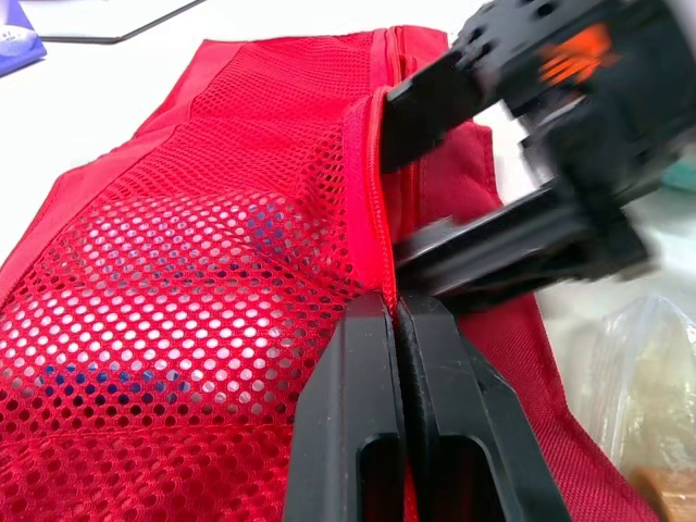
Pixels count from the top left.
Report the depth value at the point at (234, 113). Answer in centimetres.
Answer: 21.6
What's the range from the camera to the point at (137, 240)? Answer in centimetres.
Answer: 12.6
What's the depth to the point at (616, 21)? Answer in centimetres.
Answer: 8.8
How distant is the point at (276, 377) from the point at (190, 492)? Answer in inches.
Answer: 1.1
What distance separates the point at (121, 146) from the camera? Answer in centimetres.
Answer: 21.6
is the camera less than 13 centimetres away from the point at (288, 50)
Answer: no
